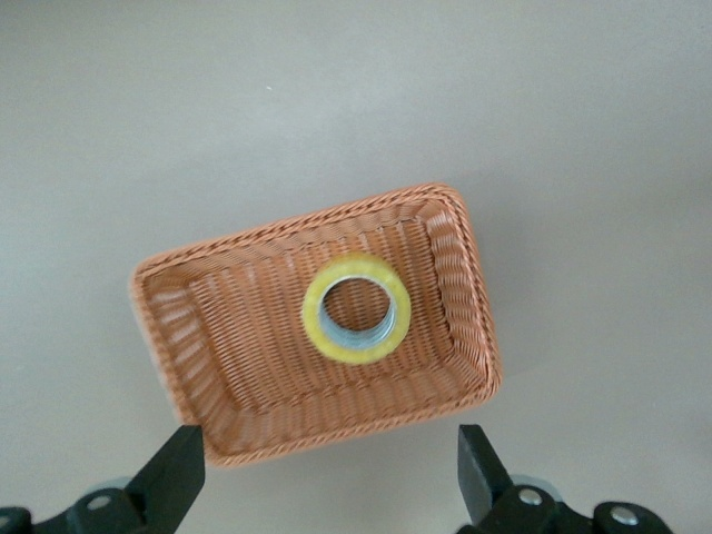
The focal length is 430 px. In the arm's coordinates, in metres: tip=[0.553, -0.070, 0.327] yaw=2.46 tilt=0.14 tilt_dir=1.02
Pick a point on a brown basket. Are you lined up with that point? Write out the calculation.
Brown basket: at (218, 300)
Spot straight below the gripper: (343, 274)
Gap right in the picture ≈ -0.143 m
Gap up in the picture ≈ -0.043 m
Picture right, in the arm's axes = (cos(yaw), sin(yaw)) = (cos(2.46), sin(2.46)) = (-0.777, 0.630)
Picture up, in the arm's axes = (-sin(yaw), cos(yaw)) = (-0.630, -0.777)
Move = gap right · picture right + gap up · picture up = -0.143 · (-0.777, 0.630) + (-0.043) · (-0.630, -0.777) = (0.138, -0.057) m
Target = tip + move = (0.553, -0.070) + (0.138, -0.057) = (0.691, -0.127) m
Length of the move = √(0.138² + (-0.057)²) = 0.149 m
Lined up (within 0.02 m)? 0.149 ≥ 0.02, so no
